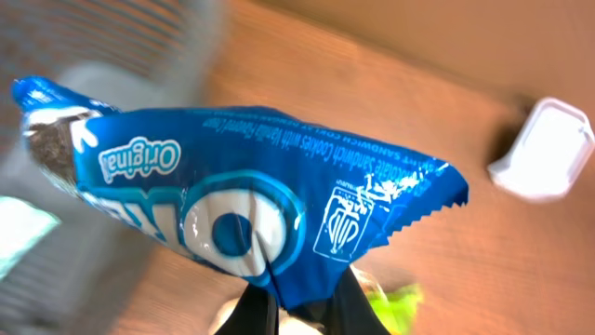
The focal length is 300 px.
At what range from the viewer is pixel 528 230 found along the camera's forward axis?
1.680 ft

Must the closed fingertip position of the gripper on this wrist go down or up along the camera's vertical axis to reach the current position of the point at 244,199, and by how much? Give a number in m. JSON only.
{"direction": "up", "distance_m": 0.027}

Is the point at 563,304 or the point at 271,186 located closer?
the point at 271,186

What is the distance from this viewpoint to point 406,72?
545 millimetres

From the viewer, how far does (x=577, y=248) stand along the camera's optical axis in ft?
1.693

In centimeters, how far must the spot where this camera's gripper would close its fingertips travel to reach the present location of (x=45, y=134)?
9.8

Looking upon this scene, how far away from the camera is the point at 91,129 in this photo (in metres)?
0.097

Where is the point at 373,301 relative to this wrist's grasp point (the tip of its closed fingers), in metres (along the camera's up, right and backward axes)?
(-0.158, 0.107, -0.334)

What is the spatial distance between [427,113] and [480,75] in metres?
0.114

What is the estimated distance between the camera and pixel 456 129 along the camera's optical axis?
53.3 cm

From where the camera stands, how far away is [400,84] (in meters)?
0.538

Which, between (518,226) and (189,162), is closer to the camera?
(189,162)

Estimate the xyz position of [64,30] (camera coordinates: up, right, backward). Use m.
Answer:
(0.224, -0.381, -0.485)

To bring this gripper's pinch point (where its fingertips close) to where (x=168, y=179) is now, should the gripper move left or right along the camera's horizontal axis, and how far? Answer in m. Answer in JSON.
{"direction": "left", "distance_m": 0.033}

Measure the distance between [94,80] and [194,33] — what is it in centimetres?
17.6

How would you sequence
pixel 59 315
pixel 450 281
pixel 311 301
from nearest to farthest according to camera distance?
pixel 311 301
pixel 59 315
pixel 450 281

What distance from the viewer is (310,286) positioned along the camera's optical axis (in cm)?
6.5

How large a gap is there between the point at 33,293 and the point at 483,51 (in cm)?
73.5

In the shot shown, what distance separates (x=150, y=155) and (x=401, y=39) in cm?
53.5

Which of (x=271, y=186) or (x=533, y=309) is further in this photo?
(x=533, y=309)

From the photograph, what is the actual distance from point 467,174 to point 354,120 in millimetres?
216

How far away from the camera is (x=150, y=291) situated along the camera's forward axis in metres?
0.426

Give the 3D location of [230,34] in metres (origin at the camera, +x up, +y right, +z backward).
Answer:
(0.229, -0.119, -0.518)

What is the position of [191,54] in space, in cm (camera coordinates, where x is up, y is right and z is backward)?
(19.0, -17.9, -50.3)

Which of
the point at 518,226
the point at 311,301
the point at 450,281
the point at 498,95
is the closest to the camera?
the point at 311,301

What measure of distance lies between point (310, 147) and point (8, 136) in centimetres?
51.7

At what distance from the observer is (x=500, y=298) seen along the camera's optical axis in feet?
1.585
